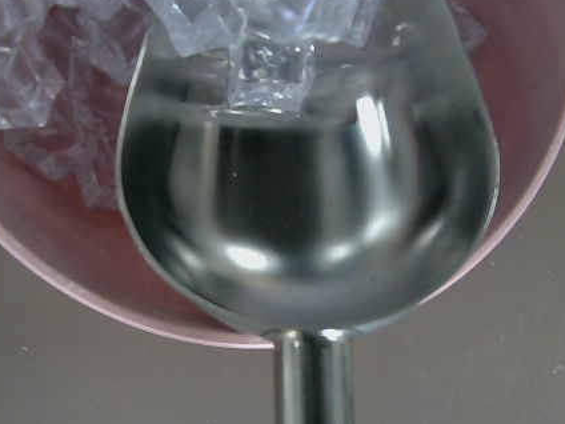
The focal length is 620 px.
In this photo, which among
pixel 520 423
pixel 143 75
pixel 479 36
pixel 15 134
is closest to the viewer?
pixel 143 75

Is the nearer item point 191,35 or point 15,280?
point 191,35

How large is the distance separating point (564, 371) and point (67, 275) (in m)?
0.241

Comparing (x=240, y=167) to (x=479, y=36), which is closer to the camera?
(x=240, y=167)

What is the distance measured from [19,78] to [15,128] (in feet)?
0.058

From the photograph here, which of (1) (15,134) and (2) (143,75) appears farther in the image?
(1) (15,134)

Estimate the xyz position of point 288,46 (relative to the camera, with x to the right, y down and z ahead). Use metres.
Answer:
(0.002, -0.049, 0.185)

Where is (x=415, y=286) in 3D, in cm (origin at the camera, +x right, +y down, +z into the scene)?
(3.4, 1.9, 16.1)

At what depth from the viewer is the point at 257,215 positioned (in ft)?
0.549

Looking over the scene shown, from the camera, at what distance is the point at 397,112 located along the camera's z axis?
0.588ft

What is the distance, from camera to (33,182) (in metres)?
0.206

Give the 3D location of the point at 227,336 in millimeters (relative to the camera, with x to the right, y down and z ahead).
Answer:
(-17, 38, 187)

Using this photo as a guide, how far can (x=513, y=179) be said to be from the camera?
0.697ft

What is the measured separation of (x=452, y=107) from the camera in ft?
0.564

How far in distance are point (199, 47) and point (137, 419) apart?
154 millimetres

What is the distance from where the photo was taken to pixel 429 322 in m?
0.283

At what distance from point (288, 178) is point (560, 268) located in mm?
187

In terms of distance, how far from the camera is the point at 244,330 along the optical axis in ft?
0.497

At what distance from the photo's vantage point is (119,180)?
16.3 centimetres

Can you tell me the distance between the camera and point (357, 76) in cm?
18.6

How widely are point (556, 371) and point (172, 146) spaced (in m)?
0.227

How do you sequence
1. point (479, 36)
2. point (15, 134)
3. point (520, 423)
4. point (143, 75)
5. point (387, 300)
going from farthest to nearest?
point (520, 423) → point (479, 36) → point (15, 134) → point (143, 75) → point (387, 300)

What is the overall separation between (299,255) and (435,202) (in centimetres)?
3.9
